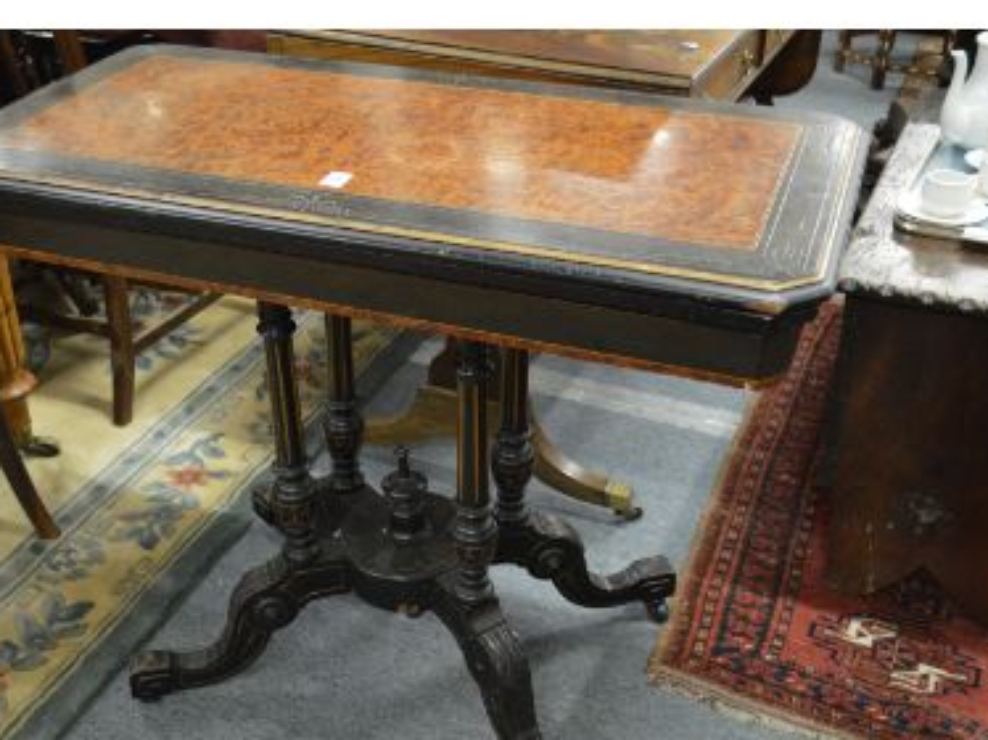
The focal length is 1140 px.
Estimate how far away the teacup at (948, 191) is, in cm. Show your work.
Edge pixels: (919, 194), (976, 193)
Actual span ≈ 9.3 cm
Apparent span = √((976 - 919)² + (194 - 193)²) = 57 px
Distance from the camera = focal length · actual span / apparent span = 1140 · 9.3 / 57 = 186.0 cm
